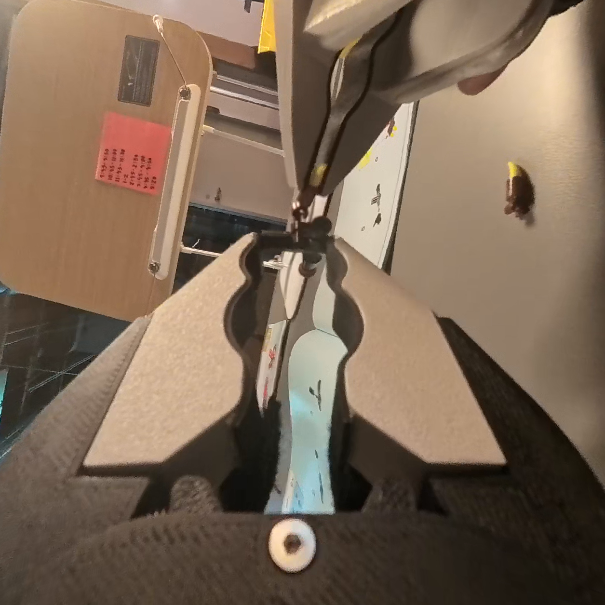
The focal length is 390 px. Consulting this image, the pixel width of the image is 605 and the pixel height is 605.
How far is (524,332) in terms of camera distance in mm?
128

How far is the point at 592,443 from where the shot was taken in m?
0.10

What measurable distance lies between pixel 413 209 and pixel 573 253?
0.359ft

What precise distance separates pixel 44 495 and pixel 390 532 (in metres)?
0.05

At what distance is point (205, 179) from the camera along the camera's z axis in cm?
395.9

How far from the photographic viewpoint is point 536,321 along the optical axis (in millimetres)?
124

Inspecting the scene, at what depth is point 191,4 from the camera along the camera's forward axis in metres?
4.17

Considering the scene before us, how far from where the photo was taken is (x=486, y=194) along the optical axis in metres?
0.16

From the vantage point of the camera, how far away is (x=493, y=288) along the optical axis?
145 mm

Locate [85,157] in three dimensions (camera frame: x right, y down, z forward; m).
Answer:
(-0.251, -0.169, 0.436)

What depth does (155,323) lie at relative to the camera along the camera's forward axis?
0.305 feet

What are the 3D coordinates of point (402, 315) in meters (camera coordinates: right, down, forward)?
(0.025, 0.003, 0.097)

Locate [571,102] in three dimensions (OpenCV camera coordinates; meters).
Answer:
(0.087, -0.065, 0.123)

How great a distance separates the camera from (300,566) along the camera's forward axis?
0.05 metres
